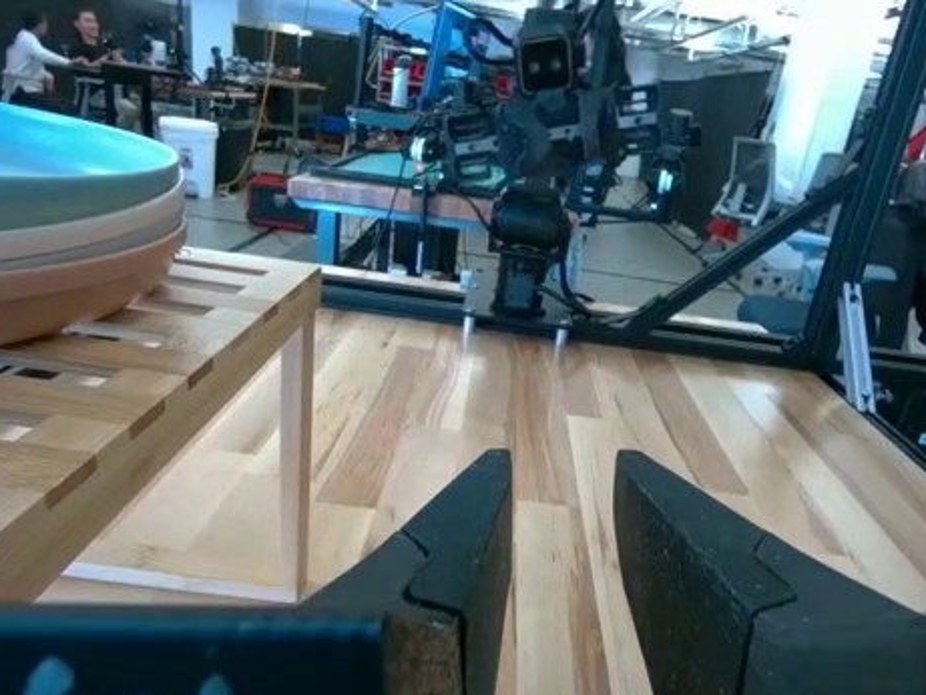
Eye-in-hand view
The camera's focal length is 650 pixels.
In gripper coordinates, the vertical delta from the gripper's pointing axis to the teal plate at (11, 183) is 4 centimetres up.
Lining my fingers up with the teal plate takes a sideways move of 12 centimetres left.
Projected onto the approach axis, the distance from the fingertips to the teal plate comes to 5 centimetres.
